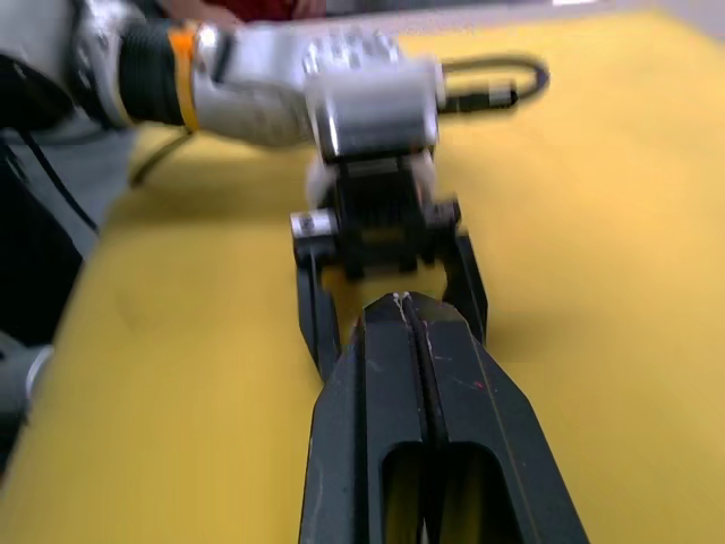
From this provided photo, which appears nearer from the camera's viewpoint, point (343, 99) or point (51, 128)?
point (343, 99)

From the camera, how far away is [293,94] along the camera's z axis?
0.230 metres

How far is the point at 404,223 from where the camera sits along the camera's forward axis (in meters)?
0.189

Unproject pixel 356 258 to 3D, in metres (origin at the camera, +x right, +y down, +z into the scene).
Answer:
(-0.002, -0.005, 0.204)

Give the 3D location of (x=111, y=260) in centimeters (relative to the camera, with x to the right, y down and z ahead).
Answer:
(-13.7, -0.6, 24.4)

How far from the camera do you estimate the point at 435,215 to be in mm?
194

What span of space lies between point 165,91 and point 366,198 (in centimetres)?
12.7

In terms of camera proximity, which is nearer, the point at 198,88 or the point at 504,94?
the point at 504,94

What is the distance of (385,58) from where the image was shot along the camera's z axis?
0.213 meters

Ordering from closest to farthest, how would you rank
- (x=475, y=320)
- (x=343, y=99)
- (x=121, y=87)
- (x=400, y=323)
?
(x=400, y=323), (x=343, y=99), (x=475, y=320), (x=121, y=87)

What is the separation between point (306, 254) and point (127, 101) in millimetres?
136

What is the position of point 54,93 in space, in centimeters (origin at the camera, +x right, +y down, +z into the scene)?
(-15.8, -9.2, 22.9)

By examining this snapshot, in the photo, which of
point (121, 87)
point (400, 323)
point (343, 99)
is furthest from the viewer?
point (121, 87)

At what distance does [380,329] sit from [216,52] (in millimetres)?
206

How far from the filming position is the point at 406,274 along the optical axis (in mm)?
222

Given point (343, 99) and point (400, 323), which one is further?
point (343, 99)

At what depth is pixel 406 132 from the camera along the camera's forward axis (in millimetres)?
148

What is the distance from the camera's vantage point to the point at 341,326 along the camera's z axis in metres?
0.206

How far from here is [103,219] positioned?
268mm

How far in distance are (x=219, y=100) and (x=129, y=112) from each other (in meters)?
0.052

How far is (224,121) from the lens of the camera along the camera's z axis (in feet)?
0.790

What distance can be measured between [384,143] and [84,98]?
0.185 m
